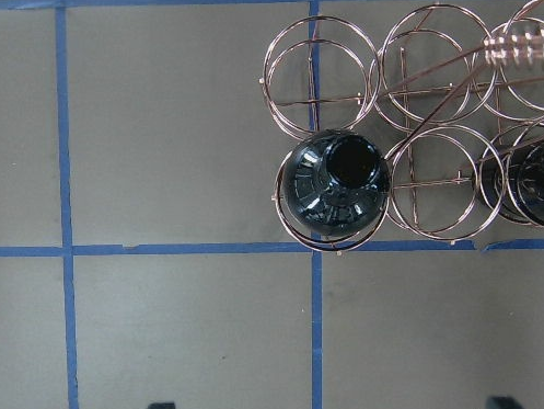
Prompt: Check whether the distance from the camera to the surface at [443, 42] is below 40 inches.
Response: yes

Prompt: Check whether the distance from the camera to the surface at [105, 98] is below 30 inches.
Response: yes

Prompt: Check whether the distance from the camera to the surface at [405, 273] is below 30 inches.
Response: yes

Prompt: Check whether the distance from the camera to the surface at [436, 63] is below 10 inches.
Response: no

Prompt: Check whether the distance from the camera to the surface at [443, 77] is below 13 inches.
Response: no

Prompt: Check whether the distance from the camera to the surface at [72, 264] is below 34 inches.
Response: yes

